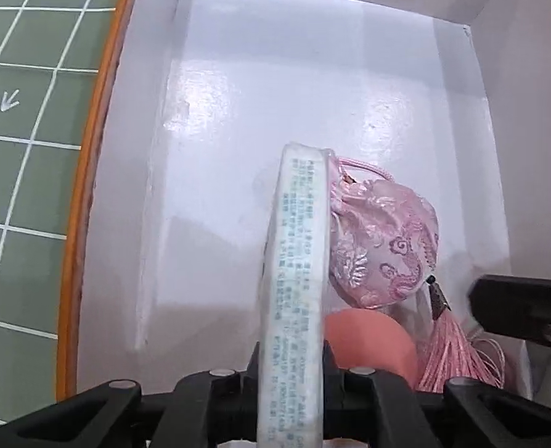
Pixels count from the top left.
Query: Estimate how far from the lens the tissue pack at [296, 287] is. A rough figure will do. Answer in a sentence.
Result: The depth is 103 millimeters.
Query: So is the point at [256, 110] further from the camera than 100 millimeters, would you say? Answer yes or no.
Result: Yes.
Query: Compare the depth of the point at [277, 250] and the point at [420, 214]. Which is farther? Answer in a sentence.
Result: The point at [420, 214] lies farther out.
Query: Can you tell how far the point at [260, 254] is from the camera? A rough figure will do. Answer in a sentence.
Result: Its depth is about 227 millimeters.
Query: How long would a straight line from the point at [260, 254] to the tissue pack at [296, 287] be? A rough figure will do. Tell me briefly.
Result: ~124 millimeters
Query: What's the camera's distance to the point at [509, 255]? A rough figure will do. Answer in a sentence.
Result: I'd estimate 249 millimeters.
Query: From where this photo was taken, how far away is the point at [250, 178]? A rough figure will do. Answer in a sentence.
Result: I'd estimate 237 millimeters.
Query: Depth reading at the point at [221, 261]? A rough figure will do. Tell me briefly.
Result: Depth: 223 millimeters.
